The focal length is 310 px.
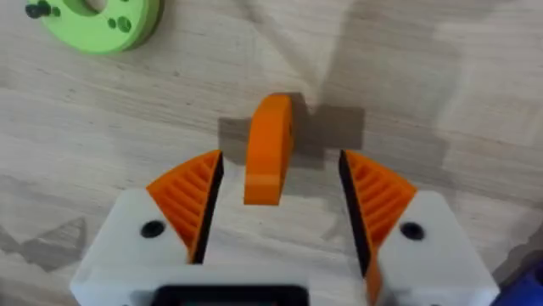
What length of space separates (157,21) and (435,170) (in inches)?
9.31

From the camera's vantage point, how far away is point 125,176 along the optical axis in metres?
0.282

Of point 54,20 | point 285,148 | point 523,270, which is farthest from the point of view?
point 523,270

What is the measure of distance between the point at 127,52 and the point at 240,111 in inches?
3.81

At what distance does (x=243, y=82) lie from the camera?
0.234 metres

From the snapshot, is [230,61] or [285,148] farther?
[230,61]

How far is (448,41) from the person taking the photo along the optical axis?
0.204 meters

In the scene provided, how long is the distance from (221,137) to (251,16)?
0.311 ft

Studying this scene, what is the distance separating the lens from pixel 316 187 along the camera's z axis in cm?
25.9

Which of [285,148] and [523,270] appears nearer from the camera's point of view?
[285,148]

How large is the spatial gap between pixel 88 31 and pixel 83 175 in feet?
0.454

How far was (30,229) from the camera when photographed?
32.5 centimetres

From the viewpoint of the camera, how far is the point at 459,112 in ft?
0.723

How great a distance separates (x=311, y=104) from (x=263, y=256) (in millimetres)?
154

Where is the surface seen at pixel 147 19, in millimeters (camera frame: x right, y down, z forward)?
(-86, -86, 208)

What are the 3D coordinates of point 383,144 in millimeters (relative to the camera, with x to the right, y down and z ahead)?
(83, -3, 237)

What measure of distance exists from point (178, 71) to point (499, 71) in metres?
0.226

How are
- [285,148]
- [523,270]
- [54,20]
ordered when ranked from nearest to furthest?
[285,148] < [54,20] < [523,270]

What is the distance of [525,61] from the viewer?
203 millimetres

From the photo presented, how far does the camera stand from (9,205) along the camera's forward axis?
1.035ft

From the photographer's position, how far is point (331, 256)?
28.3 cm

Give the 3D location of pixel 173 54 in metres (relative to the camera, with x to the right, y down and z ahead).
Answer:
(-0.076, -0.070, 0.233)

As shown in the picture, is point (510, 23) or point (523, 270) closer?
point (510, 23)
